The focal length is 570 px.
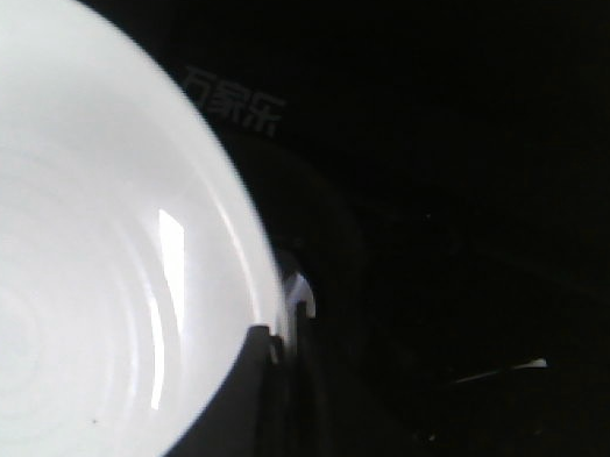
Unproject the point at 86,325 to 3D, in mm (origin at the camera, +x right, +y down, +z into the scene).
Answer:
(-51, 23, 133)

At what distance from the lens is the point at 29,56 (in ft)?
0.412

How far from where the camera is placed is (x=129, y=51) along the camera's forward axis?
121 mm

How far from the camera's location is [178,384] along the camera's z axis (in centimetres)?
13.0

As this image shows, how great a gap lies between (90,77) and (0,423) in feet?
0.285

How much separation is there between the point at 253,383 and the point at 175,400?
0.059 m

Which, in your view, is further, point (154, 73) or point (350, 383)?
point (154, 73)

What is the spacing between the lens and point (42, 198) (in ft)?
0.436

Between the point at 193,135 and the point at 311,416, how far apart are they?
71 mm

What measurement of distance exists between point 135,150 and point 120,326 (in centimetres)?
4.1

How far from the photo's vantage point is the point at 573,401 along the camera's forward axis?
0.609 ft

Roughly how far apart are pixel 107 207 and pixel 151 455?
0.189 feet

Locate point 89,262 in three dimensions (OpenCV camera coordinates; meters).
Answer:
(-0.050, 0.008, 0.131)

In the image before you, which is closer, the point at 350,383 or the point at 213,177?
the point at 350,383

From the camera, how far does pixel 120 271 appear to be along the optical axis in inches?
5.12

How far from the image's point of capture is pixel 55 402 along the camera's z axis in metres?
0.136

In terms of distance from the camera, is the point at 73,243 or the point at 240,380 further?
the point at 73,243

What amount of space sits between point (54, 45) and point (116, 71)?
15 mm

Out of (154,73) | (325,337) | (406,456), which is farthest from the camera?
(154,73)

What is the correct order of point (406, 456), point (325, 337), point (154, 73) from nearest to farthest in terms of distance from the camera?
point (406, 456) < point (325, 337) < point (154, 73)

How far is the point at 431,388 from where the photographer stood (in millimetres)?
194

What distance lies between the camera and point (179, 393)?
129 mm

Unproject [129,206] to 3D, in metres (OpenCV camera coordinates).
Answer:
(-0.040, -0.005, 0.129)
